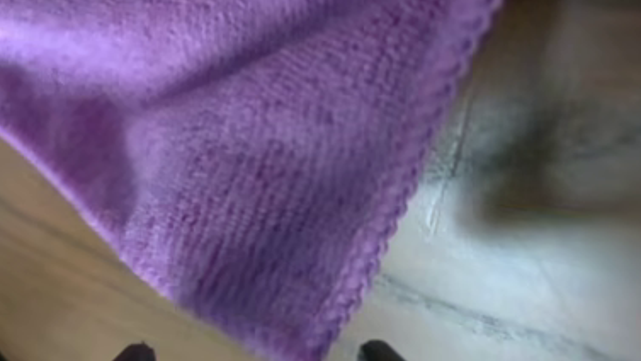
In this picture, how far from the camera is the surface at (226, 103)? It's about 10.3 centimeters away.
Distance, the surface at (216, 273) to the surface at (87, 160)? About 5.3 centimeters, straight-line.
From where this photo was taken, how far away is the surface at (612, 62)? Estimated at 8.3 centimeters.
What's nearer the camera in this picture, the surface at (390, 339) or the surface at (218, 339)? The surface at (390, 339).
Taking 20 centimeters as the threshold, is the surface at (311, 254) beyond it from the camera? no
